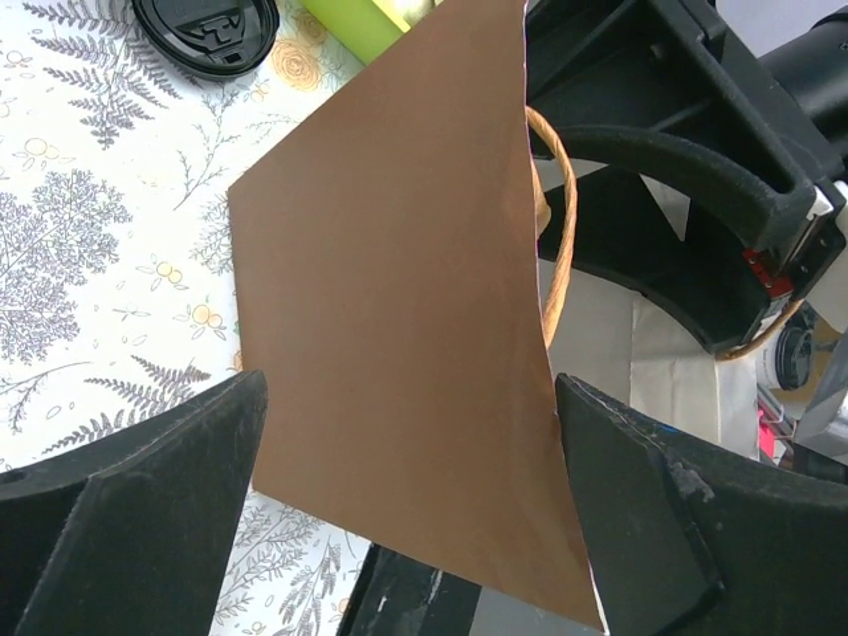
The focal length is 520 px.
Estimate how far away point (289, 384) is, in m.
0.294
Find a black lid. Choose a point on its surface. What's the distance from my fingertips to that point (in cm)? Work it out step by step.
Where the fingertips would meet: pixel (408, 385), depth ≈ 14.9 cm
Black lid: pixel (213, 39), depth ≈ 35.0 cm
Forward = object depth − fingertip depth = 35.0 − 14.9 = 20.1 cm
Right of the fingertips ≈ -13.5 cm
Down from the fingertips ≈ -21.1 cm
Total distance = √(forward² + right² + down²) = √(20.1² + (-13.5)² + (-21.1)²) = 32.1 cm
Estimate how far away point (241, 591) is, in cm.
34.1
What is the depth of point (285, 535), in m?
0.363
